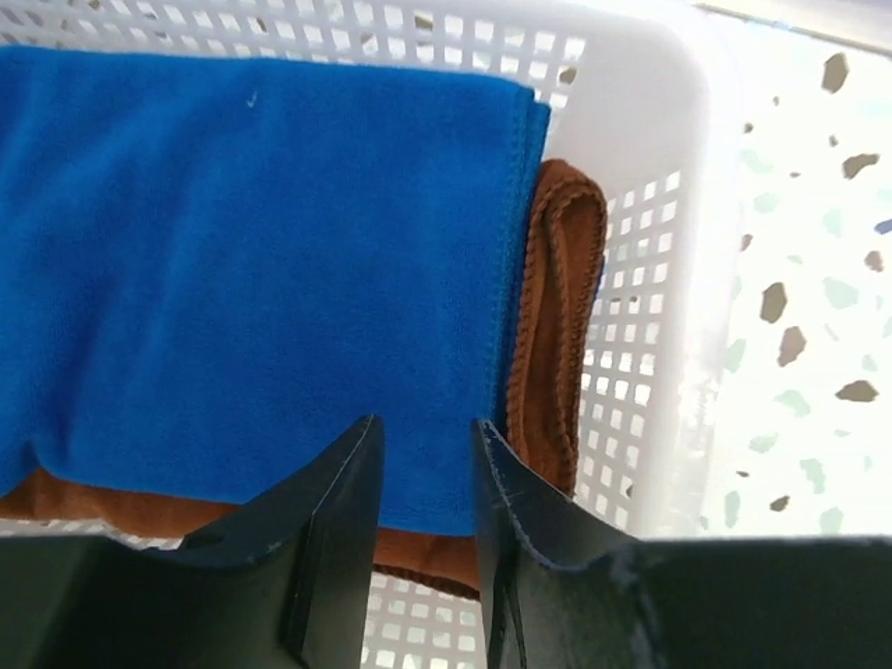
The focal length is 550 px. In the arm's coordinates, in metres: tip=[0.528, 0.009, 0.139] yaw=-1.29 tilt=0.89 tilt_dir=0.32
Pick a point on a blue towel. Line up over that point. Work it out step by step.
Blue towel: pixel (258, 254)
Spot straight below the gripper: (436, 412)
Error right in the image ≈ -0.068 m
Error up in the image ≈ 0.059 m
Image right, in the arm's axes = (cos(yaw), sin(yaw)) = (cos(-1.29), sin(-1.29)) = (0.277, -0.961)
Image up, in the arm's axes = (-sin(yaw), cos(yaw)) = (0.961, 0.277)
Move = error right · image right + error up · image up = -0.068 · (0.277, -0.961) + 0.059 · (0.961, 0.277) = (0.038, 0.082) m
Target = tip + move = (0.528, 0.009) + (0.038, 0.082) = (0.566, 0.091) m
Distance to move = √(0.038² + 0.082²) = 0.090 m
Lined up before moving (within 0.02 m)? 0.090 ≥ 0.02, so no
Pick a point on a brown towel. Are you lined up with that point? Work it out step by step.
Brown towel: pixel (567, 215)
Spot straight below the gripper: (436, 412)
Error right in the image ≈ 0.047 m
Error up in the image ≈ 0.071 m
Image right, in the arm's axes = (cos(yaw), sin(yaw)) = (cos(-1.29), sin(-1.29)) = (0.277, -0.961)
Image up, in the arm's axes = (-sin(yaw), cos(yaw)) = (0.961, 0.277)
Move = error right · image right + error up · image up = 0.047 · (0.277, -0.961) + 0.071 · (0.961, 0.277) = (0.081, -0.025) m
Target = tip + move = (0.528, 0.009) + (0.081, -0.025) = (0.609, -0.016) m
Distance to move = √(0.081² + (-0.025)²) = 0.085 m
Lined up (within 0.02 m)? 0.085 ≥ 0.02, so no
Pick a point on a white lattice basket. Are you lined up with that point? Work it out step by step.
White lattice basket: pixel (636, 77)
Spot straight below the gripper: (436, 412)
Error right in the image ≈ 0.068 m
Error up in the image ≈ 0.113 m
Image right, in the arm's axes = (cos(yaw), sin(yaw)) = (cos(-1.29), sin(-1.29)) = (0.277, -0.961)
Image up, in the arm's axes = (-sin(yaw), cos(yaw)) = (0.961, 0.277)
Move = error right · image right + error up · image up = 0.068 · (0.277, -0.961) + 0.113 · (0.961, 0.277) = (0.127, -0.034) m
Target = tip + move = (0.528, 0.009) + (0.127, -0.034) = (0.655, -0.025) m
Distance to move = √(0.127² + (-0.034)²) = 0.131 m
Lined up (within 0.02 m)? 0.131 ≥ 0.02, so no
